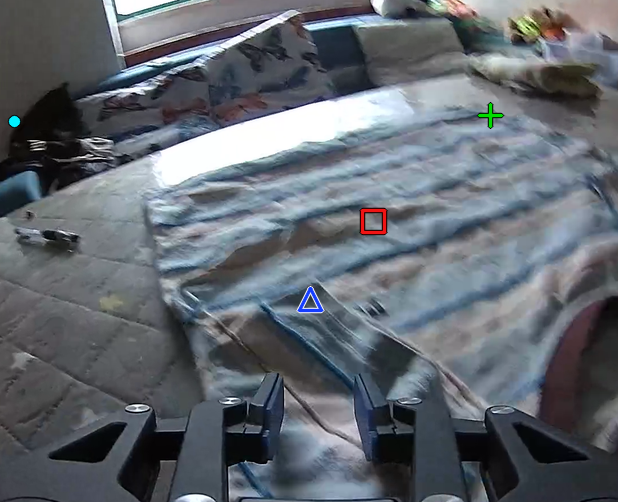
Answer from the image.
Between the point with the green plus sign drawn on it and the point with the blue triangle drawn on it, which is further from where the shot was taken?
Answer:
point with the green plus sign drawn on it
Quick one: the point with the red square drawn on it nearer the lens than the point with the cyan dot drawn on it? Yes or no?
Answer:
yes
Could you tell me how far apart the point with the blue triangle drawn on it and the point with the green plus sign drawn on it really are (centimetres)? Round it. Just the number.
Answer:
38
